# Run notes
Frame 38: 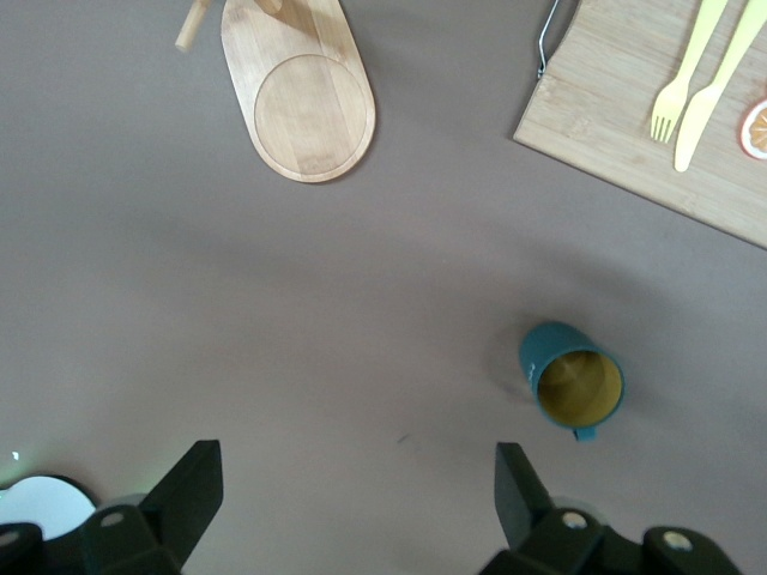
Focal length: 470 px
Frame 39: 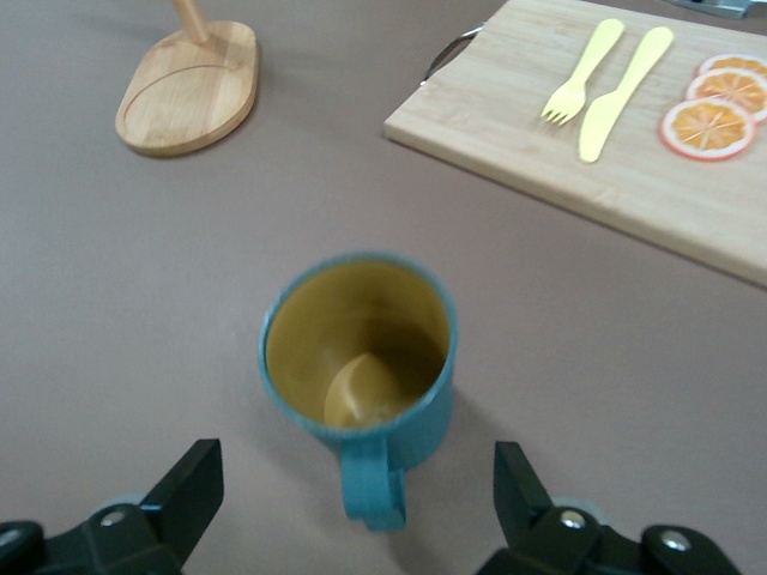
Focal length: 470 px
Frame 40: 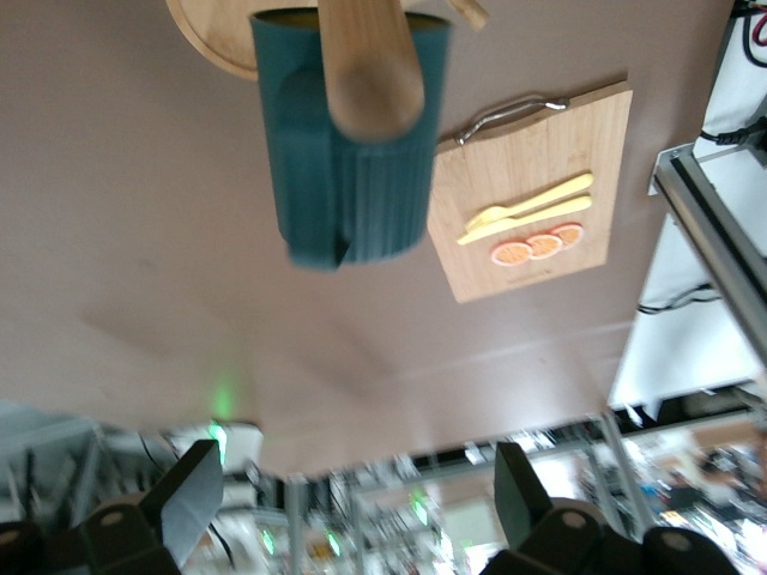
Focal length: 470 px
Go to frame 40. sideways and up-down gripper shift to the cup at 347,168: Left 0.3cm and up 10.5cm
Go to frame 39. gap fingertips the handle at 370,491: 1.3cm
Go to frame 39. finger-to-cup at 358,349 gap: 10.2cm
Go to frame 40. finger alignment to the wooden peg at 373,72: Right 0.7cm and up 12.0cm
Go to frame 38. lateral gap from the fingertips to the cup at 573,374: Right 21.3cm
